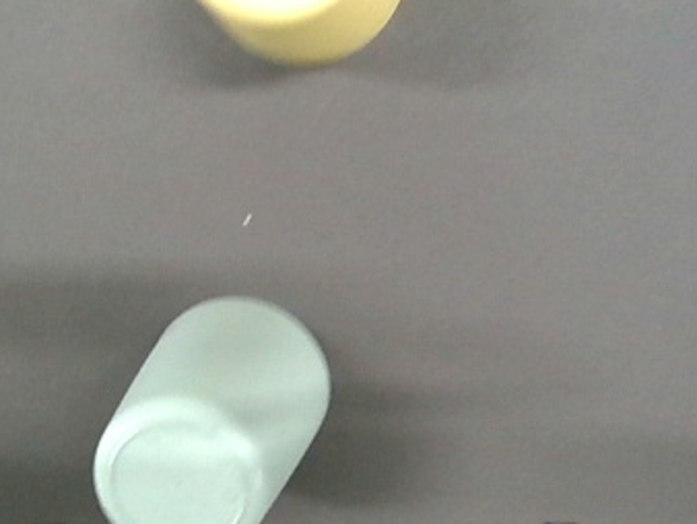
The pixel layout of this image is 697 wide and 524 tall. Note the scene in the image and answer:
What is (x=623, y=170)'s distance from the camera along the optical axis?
305mm

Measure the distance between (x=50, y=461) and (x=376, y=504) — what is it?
0.466ft

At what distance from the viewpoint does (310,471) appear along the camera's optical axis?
337 mm

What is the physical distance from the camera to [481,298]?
31.8 centimetres

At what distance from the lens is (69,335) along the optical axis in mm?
330

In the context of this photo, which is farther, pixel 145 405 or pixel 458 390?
pixel 458 390

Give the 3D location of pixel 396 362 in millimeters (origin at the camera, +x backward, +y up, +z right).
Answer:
(-325, -41, 20)

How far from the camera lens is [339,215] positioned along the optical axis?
314 mm

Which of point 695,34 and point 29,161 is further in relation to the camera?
point 29,161

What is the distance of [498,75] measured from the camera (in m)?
0.30

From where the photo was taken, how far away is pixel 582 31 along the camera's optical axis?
0.29 metres

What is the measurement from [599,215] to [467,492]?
127mm

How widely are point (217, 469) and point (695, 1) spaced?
23.4cm

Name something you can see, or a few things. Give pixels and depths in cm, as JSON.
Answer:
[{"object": "green cup", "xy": [211, 430], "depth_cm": 23.3}]

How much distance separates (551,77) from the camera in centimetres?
29.9

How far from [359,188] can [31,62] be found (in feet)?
0.45

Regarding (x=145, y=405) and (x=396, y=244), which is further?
(x=396, y=244)

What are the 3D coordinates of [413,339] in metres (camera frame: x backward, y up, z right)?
(-0.323, -0.031, 0.026)
